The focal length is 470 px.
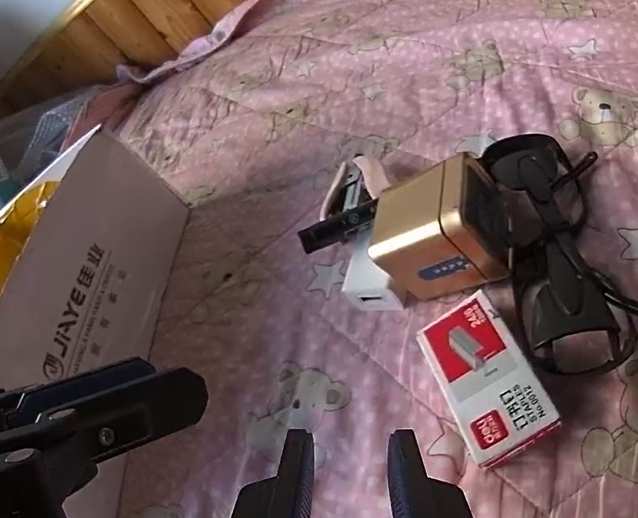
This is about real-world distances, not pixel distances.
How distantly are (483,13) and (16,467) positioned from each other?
476 mm

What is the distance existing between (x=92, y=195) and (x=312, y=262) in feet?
0.586

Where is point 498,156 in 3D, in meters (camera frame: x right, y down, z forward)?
(0.098, -0.059, 0.243)

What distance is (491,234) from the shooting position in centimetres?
20.0

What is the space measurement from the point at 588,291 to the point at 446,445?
9.0 centimetres

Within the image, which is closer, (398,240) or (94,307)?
(398,240)

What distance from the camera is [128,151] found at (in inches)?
14.84

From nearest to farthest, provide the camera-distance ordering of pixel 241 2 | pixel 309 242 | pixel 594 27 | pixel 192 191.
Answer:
pixel 309 242 → pixel 594 27 → pixel 192 191 → pixel 241 2

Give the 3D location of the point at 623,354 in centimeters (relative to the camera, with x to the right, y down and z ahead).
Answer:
(12.2, 3.5, 15.9)

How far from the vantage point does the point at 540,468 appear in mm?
160

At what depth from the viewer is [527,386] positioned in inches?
6.62

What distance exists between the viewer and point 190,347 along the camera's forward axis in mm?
318

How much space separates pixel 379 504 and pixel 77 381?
0.135 metres

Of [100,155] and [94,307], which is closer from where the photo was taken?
[94,307]

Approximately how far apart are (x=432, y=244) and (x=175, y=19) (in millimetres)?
691

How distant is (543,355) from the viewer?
0.168 m

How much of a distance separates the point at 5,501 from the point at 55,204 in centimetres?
27.5

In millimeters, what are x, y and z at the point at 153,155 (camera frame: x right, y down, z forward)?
(-204, -133, 555)

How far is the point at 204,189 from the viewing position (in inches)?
17.43

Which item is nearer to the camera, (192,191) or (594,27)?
(594,27)

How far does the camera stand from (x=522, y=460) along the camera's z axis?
6.54 inches

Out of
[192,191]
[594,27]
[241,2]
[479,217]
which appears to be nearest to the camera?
[479,217]

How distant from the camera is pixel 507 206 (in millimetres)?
226
